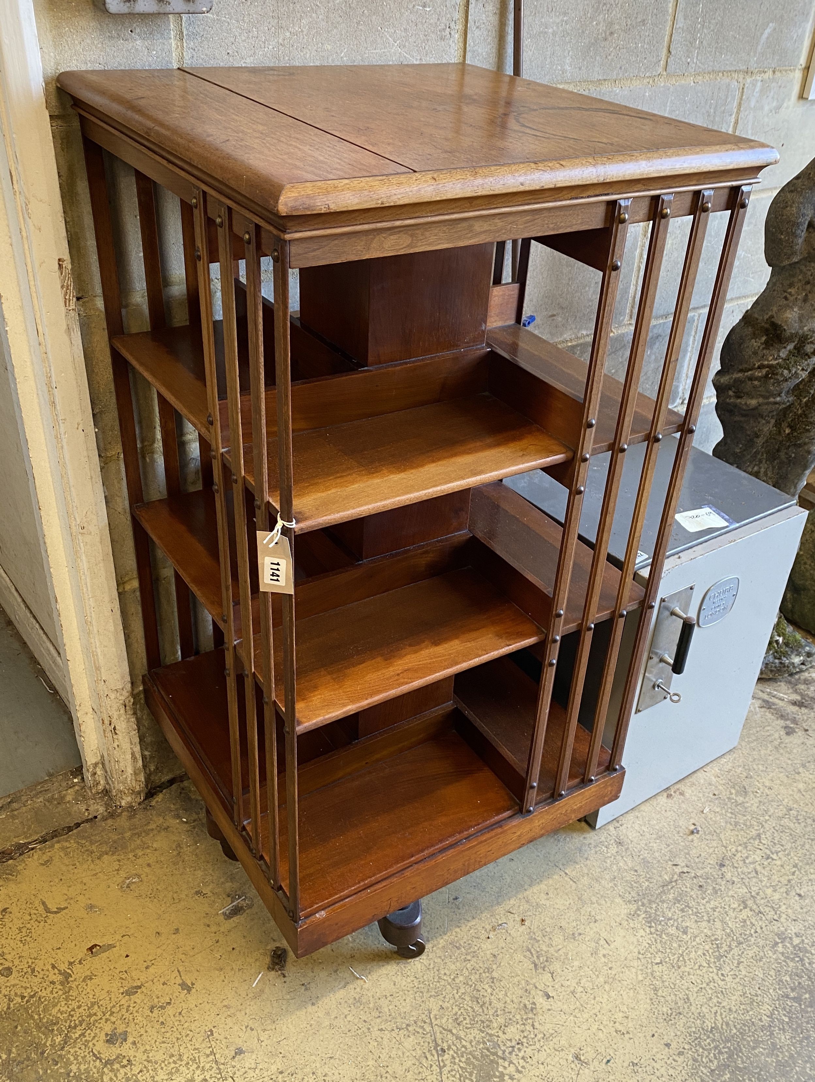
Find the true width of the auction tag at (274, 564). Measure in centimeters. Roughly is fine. approx. 3 centimeters
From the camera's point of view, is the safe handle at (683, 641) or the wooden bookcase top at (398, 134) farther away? the safe handle
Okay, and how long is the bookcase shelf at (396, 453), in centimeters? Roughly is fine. approx. 97 centimeters
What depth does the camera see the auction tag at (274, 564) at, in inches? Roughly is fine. approx. 55 inches
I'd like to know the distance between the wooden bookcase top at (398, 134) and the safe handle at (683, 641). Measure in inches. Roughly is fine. approx. 31 inches
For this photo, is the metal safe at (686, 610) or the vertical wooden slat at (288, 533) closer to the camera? the vertical wooden slat
